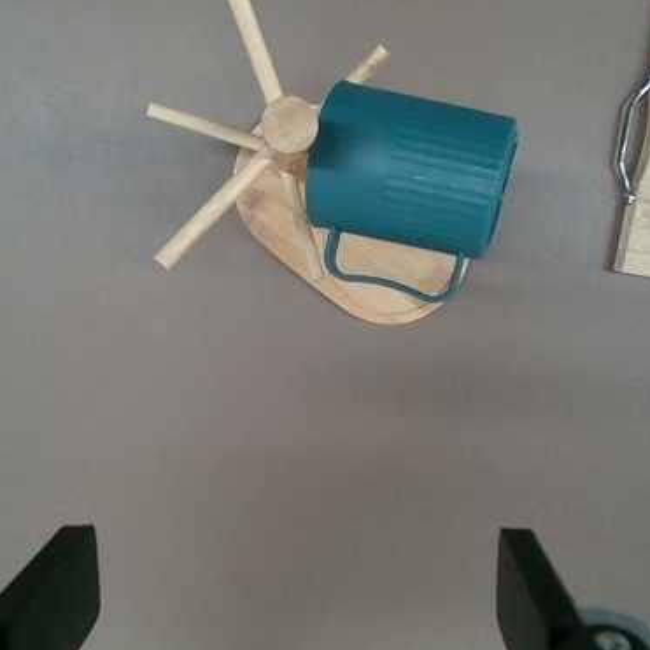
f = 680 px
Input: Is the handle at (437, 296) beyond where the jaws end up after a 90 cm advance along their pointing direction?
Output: nope
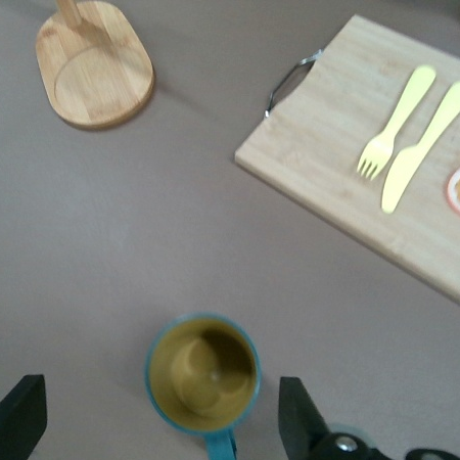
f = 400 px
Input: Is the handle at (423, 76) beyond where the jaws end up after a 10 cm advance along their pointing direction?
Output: yep
